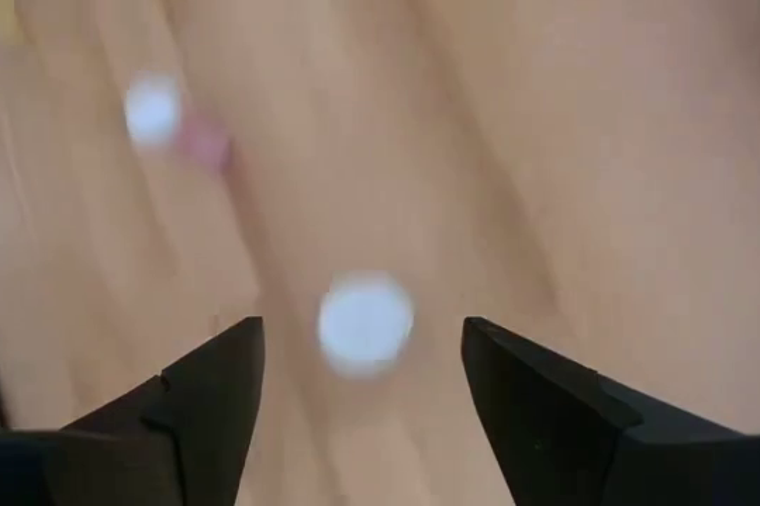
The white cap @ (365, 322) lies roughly 13.2 cm from the fingertips.
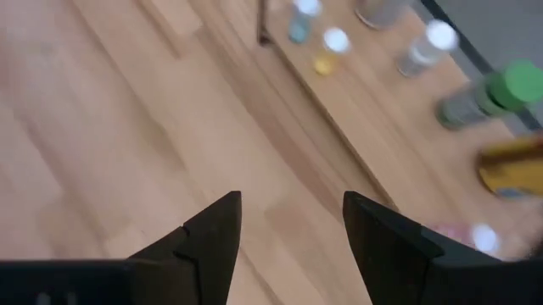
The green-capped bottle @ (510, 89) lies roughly 28.9 cm from the fingertips.
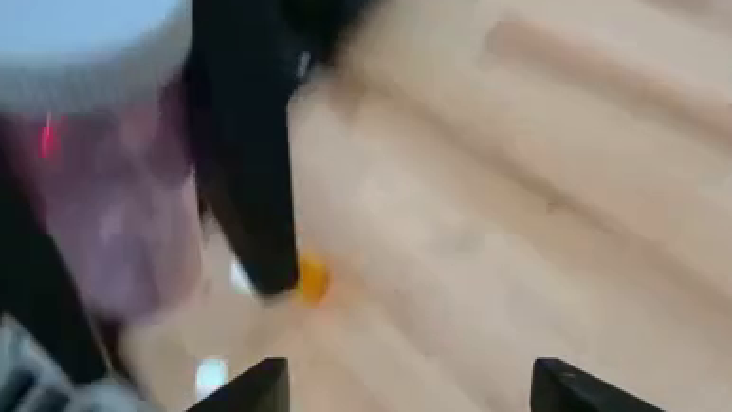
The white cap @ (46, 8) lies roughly 8.1 cm from the fingertips.
